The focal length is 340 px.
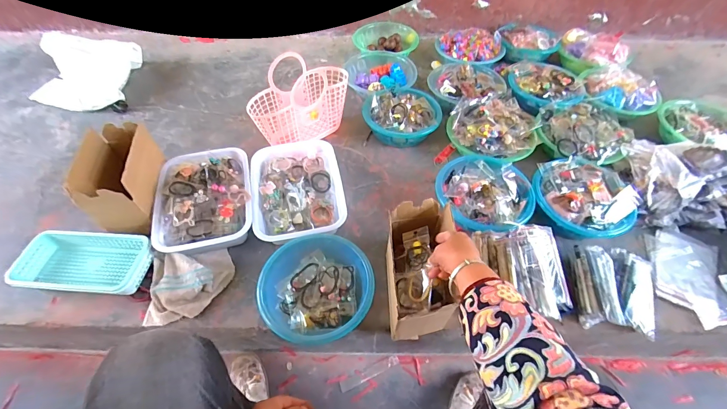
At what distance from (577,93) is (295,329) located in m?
1.067

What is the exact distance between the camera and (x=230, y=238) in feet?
2.525

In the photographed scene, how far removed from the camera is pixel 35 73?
4.056ft

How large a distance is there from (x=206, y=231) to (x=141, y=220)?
144mm

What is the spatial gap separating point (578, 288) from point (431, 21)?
45.53 inches

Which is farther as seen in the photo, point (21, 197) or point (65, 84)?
point (65, 84)

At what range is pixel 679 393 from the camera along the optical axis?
811mm

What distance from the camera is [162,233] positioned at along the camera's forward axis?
29.50 inches

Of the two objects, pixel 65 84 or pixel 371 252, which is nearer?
pixel 371 252

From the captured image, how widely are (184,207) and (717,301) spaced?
1.177 m

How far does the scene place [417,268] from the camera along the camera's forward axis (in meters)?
0.600

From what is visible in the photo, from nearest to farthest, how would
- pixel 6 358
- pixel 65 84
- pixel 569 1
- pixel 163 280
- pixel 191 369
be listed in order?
pixel 191 369 → pixel 163 280 → pixel 6 358 → pixel 65 84 → pixel 569 1

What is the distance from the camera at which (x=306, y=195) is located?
83.4cm

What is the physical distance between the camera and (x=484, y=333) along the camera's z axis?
0.393m

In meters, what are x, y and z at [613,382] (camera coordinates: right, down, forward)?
(0.593, 0.424, 0.818)

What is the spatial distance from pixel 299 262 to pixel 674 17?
1.827m

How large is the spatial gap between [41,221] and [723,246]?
166.8 centimetres

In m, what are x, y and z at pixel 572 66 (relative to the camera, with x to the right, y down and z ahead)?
(0.744, -0.491, 1.225)

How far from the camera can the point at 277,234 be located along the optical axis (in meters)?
0.787

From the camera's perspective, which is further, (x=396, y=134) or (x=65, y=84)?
(x=65, y=84)

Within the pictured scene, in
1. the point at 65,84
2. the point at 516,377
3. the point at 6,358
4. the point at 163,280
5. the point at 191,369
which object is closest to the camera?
the point at 516,377

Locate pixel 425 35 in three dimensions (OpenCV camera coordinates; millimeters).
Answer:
(258, -708, 1439)

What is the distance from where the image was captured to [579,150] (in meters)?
0.923
